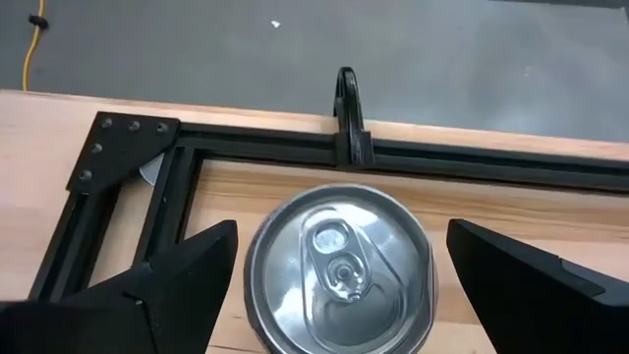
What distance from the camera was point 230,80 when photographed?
4.375 ft

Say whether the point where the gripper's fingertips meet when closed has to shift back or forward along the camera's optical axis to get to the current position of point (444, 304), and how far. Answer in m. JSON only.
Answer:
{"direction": "forward", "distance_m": 0.097}

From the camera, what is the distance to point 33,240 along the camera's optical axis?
8.49 inches

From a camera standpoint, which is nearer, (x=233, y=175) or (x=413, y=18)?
(x=233, y=175)

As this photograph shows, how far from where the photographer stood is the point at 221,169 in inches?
9.50

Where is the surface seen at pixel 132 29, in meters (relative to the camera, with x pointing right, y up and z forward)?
(-0.848, 0.692, 1.450)

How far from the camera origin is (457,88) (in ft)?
4.317

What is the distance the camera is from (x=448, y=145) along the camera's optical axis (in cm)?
23.3

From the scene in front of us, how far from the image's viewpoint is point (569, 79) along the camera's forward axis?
1.341 metres

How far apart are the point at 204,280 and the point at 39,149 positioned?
250 millimetres

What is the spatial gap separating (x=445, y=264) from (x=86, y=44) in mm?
1768

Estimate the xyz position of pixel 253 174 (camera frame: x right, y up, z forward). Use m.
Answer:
(-0.048, 0.004, 0.240)

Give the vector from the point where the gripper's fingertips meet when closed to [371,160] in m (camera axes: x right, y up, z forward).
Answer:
(0.028, 0.032, 0.108)

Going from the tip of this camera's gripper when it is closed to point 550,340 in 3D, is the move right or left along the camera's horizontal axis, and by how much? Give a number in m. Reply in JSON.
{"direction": "right", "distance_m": 0.039}

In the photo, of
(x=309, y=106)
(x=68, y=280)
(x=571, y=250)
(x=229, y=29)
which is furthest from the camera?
(x=229, y=29)

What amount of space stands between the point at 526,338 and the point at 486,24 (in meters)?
1.749

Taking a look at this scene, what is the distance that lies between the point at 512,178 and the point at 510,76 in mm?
1382

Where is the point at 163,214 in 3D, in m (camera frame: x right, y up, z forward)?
(-0.104, -0.024, 0.216)

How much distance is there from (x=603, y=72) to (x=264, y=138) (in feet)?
5.749

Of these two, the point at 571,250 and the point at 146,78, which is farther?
the point at 146,78

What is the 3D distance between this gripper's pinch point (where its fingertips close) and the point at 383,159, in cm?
12.8

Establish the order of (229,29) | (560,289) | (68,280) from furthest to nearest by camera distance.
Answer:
(229,29)
(68,280)
(560,289)

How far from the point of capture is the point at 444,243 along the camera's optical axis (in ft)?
0.724

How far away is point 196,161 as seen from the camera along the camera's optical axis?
9.26 inches

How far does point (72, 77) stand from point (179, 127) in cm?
150.3

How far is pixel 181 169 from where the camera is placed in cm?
22.5

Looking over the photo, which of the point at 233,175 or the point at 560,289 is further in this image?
the point at 233,175
